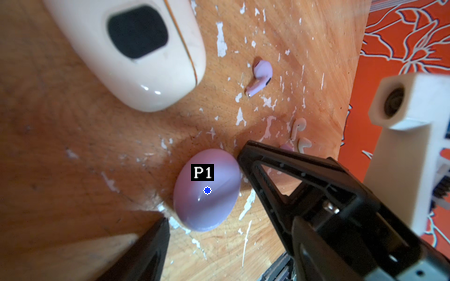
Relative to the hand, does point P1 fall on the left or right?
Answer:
Left.
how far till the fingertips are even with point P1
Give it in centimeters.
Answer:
0.7 cm.
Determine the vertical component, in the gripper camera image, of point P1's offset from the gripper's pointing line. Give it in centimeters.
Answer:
2.0 cm up.
